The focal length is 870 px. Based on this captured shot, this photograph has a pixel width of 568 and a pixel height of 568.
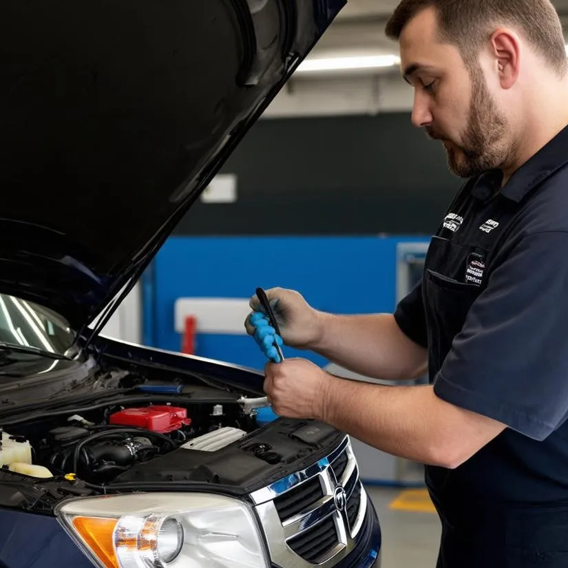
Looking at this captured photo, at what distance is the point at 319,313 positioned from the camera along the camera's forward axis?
2.07 metres

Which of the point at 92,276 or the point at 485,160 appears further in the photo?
the point at 92,276

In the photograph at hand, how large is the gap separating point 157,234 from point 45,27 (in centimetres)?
83

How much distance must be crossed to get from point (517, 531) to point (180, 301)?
496 centimetres

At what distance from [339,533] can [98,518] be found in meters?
0.62

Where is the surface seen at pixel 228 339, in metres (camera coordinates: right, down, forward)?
(-0.40, 0.40, 6.39)

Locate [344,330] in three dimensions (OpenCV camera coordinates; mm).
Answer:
(144, 111, 2072)

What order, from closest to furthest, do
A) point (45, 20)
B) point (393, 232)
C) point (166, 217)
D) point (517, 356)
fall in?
point (517, 356)
point (45, 20)
point (166, 217)
point (393, 232)

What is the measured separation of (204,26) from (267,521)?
122cm

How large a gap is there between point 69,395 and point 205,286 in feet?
12.6

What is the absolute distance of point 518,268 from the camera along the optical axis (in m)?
1.35

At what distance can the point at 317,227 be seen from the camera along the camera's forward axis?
8129mm

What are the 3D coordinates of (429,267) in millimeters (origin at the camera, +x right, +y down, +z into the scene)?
(296, -34, 1770)

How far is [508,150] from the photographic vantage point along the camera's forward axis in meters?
1.54

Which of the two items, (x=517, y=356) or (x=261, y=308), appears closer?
(x=517, y=356)

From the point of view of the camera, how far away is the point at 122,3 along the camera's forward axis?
205 centimetres

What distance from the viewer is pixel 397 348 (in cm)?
206

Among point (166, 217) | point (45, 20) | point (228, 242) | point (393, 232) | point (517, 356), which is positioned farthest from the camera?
point (393, 232)

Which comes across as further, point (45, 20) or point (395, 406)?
point (45, 20)

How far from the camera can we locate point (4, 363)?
2571mm

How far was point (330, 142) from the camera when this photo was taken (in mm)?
8830

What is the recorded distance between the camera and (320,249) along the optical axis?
228 inches

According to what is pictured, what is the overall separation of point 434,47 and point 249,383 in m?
1.55
